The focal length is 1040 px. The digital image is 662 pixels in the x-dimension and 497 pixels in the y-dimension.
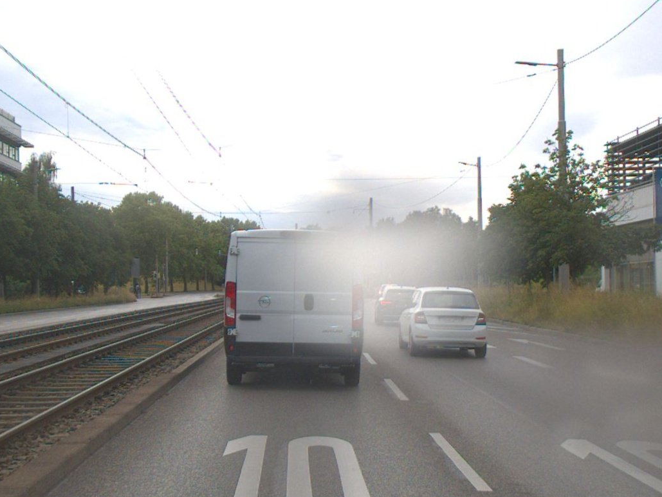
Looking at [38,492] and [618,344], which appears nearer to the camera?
[38,492]

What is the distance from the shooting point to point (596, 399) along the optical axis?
46.8 ft

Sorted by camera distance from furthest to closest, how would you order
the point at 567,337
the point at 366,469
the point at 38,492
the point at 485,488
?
the point at 567,337 > the point at 366,469 > the point at 485,488 > the point at 38,492

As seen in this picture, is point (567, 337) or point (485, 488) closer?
point (485, 488)

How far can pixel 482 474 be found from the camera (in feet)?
27.6

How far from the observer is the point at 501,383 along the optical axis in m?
16.2

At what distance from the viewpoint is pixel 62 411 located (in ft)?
38.1

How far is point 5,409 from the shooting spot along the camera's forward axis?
42.1 feet

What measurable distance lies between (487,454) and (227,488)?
277 centimetres

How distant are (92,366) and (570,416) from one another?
32.6ft

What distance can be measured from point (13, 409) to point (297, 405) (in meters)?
3.57

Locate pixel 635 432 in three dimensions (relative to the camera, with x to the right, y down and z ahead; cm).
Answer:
(325, 188, 1112)

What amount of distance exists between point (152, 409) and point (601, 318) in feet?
65.1

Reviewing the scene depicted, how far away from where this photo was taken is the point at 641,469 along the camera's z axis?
8.76 m

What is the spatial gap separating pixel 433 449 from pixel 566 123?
131ft

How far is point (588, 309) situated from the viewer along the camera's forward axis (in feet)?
108

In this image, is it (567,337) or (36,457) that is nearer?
(36,457)

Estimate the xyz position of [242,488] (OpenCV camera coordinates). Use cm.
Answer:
(-65, 168, 758)

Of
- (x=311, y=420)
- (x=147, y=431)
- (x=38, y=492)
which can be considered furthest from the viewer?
(x=311, y=420)

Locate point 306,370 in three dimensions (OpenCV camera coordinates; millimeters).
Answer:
(-349, 1642, 14638)

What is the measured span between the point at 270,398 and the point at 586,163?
29321 mm

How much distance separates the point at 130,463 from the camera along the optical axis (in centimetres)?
852

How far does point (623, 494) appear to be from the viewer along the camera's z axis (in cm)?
772
